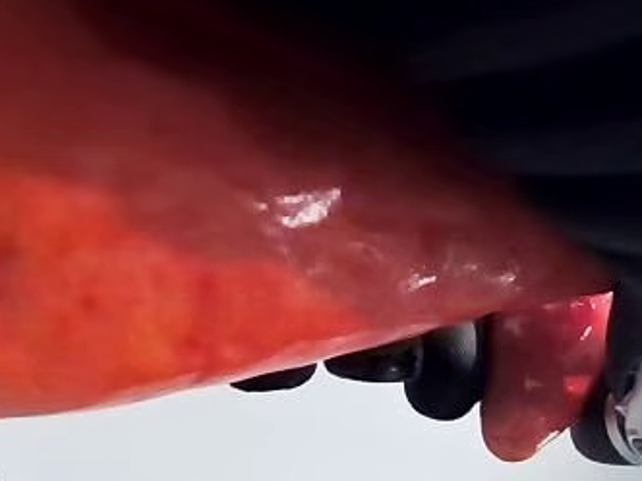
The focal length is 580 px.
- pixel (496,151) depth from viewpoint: 3.0 inches
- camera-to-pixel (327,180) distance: 3.2 inches
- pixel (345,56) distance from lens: 3.1 inches
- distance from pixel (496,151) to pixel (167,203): 1.7 inches
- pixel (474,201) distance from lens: 3.3 inches
